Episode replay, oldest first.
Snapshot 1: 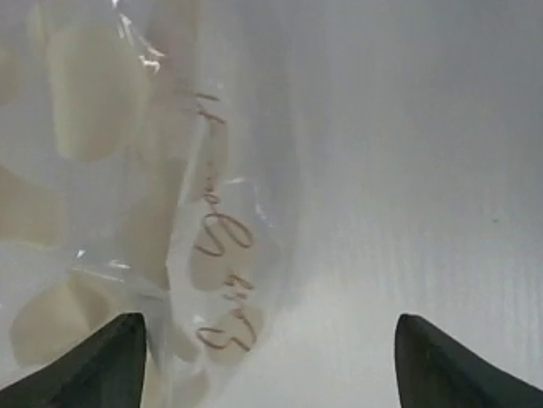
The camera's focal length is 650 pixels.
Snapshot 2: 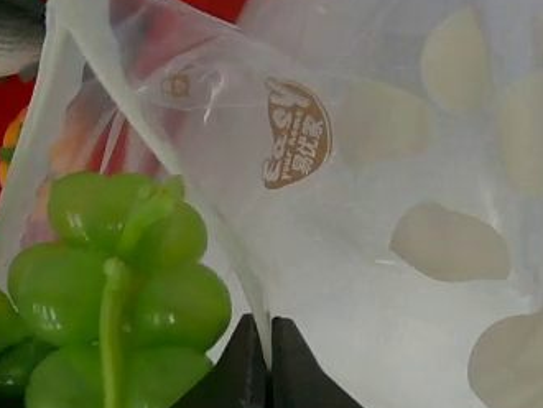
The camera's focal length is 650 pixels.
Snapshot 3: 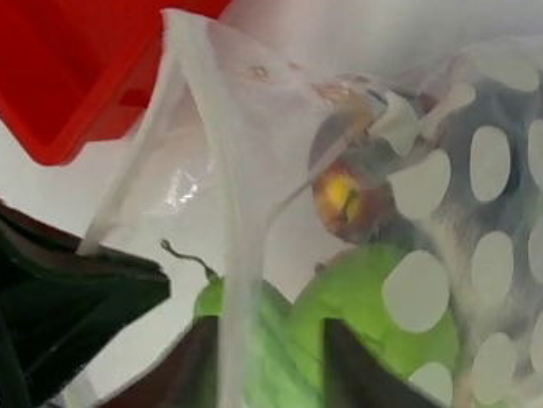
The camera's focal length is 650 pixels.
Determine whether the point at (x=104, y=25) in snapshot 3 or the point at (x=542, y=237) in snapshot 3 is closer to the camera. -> The point at (x=542, y=237) in snapshot 3.
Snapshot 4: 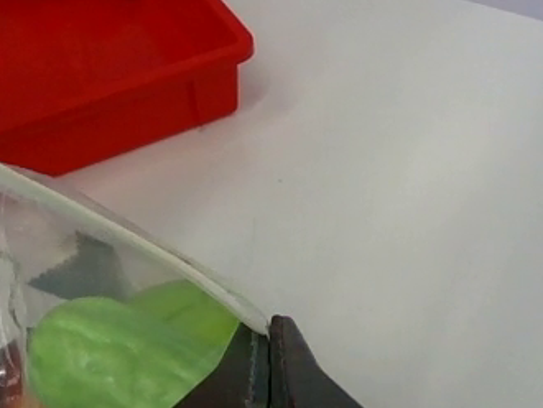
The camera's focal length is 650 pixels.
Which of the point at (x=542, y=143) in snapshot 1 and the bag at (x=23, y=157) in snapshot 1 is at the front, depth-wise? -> The point at (x=542, y=143) in snapshot 1.
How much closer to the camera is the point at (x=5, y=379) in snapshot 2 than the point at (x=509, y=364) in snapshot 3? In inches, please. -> 5.5 inches.
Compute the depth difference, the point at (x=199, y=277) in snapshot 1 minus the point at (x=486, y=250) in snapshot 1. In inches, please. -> 1.7 inches.
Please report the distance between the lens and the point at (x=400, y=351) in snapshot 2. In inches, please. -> 14.0 inches.
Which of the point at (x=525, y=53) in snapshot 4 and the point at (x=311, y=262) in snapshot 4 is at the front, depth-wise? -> The point at (x=311, y=262) in snapshot 4.
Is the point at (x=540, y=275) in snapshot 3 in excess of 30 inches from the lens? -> Nope.
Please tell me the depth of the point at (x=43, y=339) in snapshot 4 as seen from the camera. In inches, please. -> 8.8 inches.
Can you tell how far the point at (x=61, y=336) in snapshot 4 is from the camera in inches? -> 8.8 inches.
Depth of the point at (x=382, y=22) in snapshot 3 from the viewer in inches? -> 15.4 inches.
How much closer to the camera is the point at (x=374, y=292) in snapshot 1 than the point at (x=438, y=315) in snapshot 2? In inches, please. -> 1.9 inches.
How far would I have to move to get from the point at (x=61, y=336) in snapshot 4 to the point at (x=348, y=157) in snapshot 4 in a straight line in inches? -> 14.5 inches.
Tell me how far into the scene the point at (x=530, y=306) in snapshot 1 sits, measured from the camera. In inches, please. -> 10.6 inches.
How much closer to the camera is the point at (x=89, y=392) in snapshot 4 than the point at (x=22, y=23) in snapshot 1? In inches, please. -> 4.3 inches.
